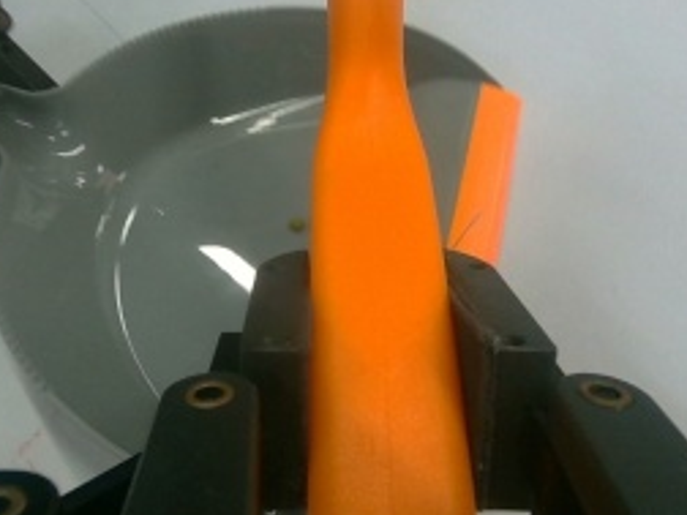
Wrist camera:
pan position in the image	(162,254)
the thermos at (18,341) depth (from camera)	thermos not found
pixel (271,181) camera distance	0.217 m
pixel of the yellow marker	can't see any yellow marker
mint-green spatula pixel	no mint-green spatula in view
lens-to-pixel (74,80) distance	0.195 m
